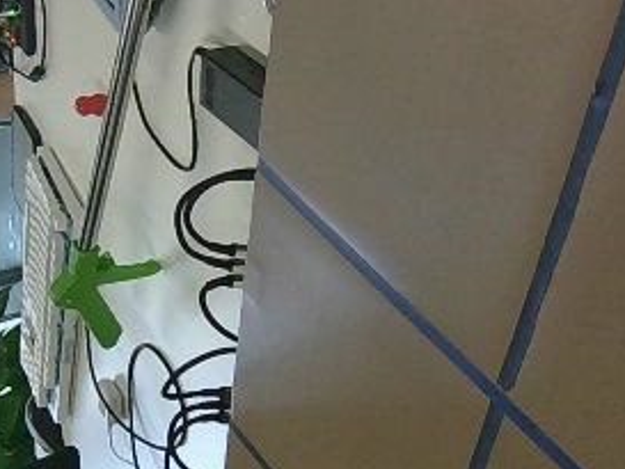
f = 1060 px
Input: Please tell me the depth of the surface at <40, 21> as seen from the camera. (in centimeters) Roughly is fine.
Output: approximately 119 centimeters
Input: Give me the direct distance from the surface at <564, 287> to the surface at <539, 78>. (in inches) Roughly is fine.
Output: approximately 4 inches
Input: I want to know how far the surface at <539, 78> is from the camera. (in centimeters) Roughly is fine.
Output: approximately 47 centimeters
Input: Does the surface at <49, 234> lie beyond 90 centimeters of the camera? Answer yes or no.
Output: yes
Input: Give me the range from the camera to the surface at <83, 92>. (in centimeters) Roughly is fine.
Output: approximately 112 centimeters
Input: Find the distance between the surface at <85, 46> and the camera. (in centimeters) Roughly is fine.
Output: approximately 108 centimeters
